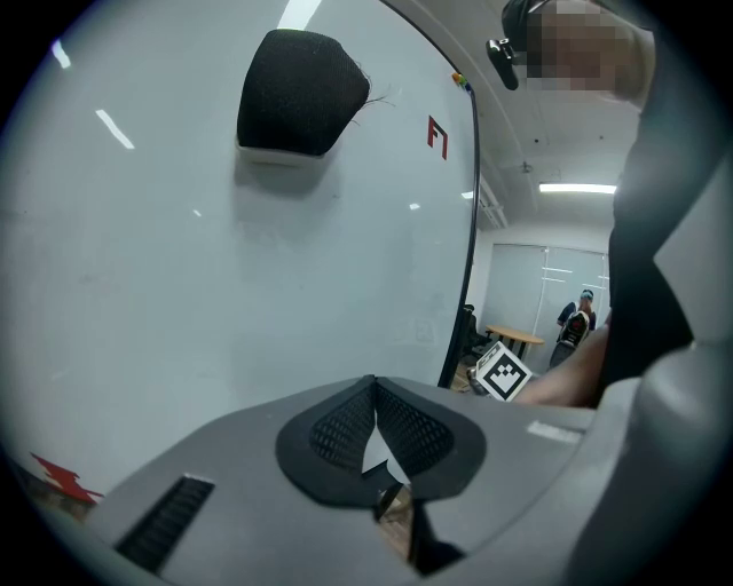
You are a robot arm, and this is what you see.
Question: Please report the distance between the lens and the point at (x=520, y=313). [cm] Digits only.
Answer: 272.0

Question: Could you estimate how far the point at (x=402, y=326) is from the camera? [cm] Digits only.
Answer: 20.5

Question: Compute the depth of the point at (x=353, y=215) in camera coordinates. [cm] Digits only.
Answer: 14.0

